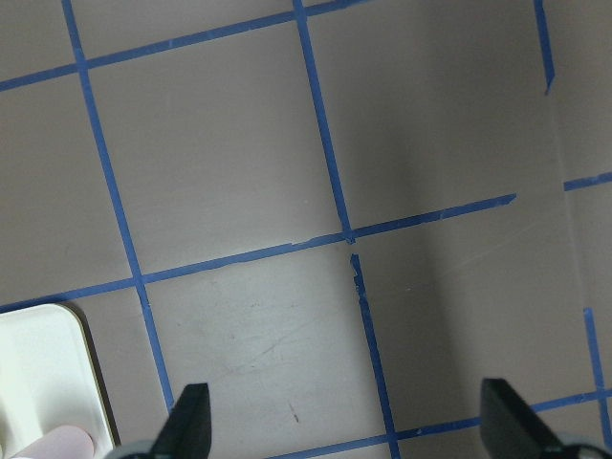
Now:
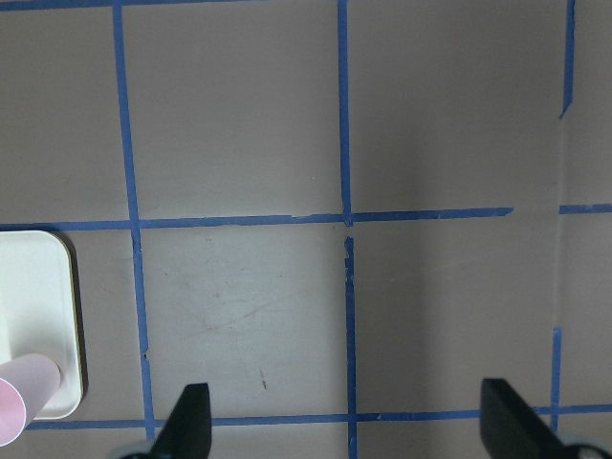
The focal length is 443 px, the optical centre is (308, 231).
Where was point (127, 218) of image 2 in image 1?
[130, 276]
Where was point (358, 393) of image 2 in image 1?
[393, 411]
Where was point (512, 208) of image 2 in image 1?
[514, 195]
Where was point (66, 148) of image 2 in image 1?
[59, 218]
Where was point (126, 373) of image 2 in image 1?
[157, 430]
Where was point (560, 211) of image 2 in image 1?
[565, 188]
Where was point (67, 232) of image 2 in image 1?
[74, 301]
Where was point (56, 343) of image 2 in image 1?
[83, 412]
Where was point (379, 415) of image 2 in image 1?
[418, 430]
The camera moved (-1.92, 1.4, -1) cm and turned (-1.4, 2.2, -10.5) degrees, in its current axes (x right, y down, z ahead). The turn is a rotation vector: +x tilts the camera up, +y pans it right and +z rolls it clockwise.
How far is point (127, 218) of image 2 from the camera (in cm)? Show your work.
Same point in image 1: (130, 276)
Lens distortion: small
With the camera's turn undone = (130, 276) rotated by (1.4, -2.2, 10.5) degrees = (106, 231)
Disparity in x = 106 - 127 = -21 px
Pixels from centre = 106 - 308 = -202 px
Depth = (focal length * move right - pixels from centre * move ahead) / disparity = (443 * (-1.92) - (-202) * (-1)) / (-21) = (-850.56 - 202) / (-21) = -1052.56 / (-21) = 50.1 cm
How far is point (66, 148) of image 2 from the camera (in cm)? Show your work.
Same point in image 1: (59, 218)
Lens distortion: small
With the camera's turn undone = (59, 218) rotated by (1.4, -2.2, 10.5) degrees = (43, 159)
Disparity in x = 43 - 66 = -23 px
Pixels from centre = 43 - 308 = -265 px
Depth = (focal length * move right - pixels from centre * move ahead) / disparity = (443 * (-1.92) - (-265) * (-1)) / (-23) = (-850.56 - 265) / (-23) = -1115.56 / (-23) = 48.5 cm
